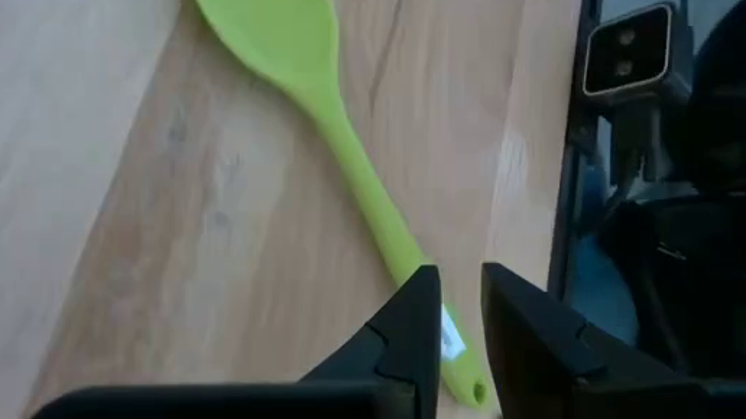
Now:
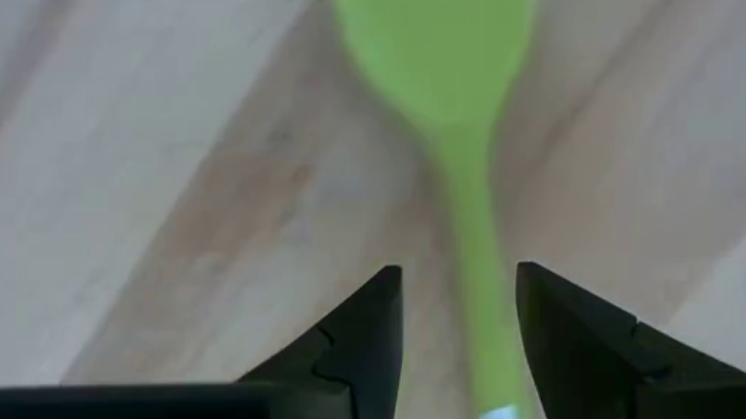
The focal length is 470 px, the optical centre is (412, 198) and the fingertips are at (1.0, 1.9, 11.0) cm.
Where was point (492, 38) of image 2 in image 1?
[316, 23]
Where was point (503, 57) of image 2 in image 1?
[327, 34]
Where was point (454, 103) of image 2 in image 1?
[308, 67]
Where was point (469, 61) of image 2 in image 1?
[307, 40]
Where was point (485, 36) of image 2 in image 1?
[311, 23]
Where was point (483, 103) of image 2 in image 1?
[327, 64]
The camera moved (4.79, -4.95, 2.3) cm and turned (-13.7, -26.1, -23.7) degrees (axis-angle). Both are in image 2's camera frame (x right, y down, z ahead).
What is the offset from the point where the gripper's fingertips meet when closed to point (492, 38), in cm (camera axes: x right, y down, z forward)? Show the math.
Match in image 1: (316, 23)
Lens distortion: small
With the camera's turn undone = (316, 23) rotated by (13.7, 26.1, 23.7) degrees = (653, -114)
Shift in x = 653 − 492 = 161 px
Pixels from centre = 653 − 412 = 241 px
Depth = (focal length × move right − pixels from centre × move ahead) / shift = (470 × 4.79 − 241 × 2.3) / 161 = (2251.3 − 554.3) / 161 = 1697 / 161 = 10.5 cm
Right of the camera = (x − centre x) × depth / focal length = (492 − 412) × 10.5 / 470 = 1.8 cm
Down from the camera = (y − centre y) × depth / focal length = (38 − 198) × 10.5 / 470 = -3.6 cm
From the fingertips = (right, down, depth) − fingertips = (1.8, -3.6, 10.5) − (1.0, 1.9, 11.0) = (0.8, -5.5, -0.5) cm
Would the fingertips close on that exact spot? no
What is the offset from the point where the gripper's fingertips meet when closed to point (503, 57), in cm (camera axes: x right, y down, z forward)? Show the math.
Match in image 1: (327, 34)
Lens distortion: small
With the camera's turn undone = (327, 34) rotated by (13.7, 26.1, 23.7) degrees = (660, -97)
Shift in x = 660 − 503 = 157 px
Pixels from centre = 660 − 412 = 248 px
Depth = (focal length × move right − pixels from centre × move ahead) / shift = (470 × 4.79 − 248 × 2.3) / 157 = (2251.3 − 570.4) / 157 = 1680.9 / 157 = 10.7 cm
Right of the camera = (x − centre x) × depth / focal length = (503 − 412) × 10.7 / 470 = 2.1 cm
Down from the camera = (y − centre y) × depth / focal length = (57 − 198) × 10.7 / 470 = -3.2 cm
From the fingertips = (right, down, depth) − fingertips = (2.1, -3.2, 10.7) − (1.0, 1.9, 11.0) = (1.1, -5.1, -0.3) cm
Would the fingertips close on that exact spot? no
